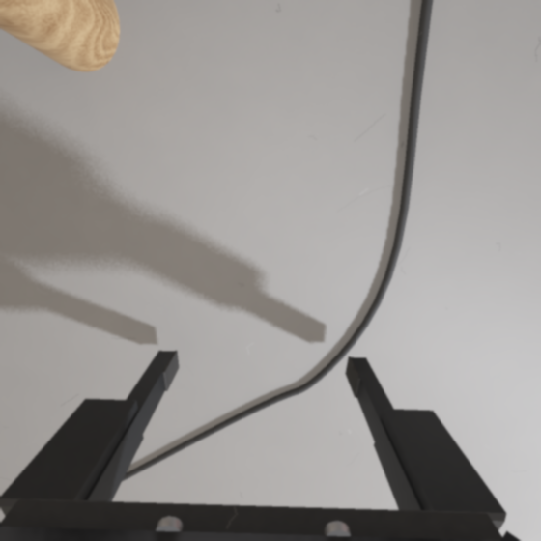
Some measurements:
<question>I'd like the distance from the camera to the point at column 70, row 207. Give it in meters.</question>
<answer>Along the camera's viewing axis, the point at column 70, row 207 is 0.098 metres out.</answer>
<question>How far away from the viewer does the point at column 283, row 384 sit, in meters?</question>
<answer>The scene depth at the point at column 283, row 384 is 0.133 metres.</answer>
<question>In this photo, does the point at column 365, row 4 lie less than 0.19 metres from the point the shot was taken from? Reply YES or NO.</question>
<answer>YES.</answer>
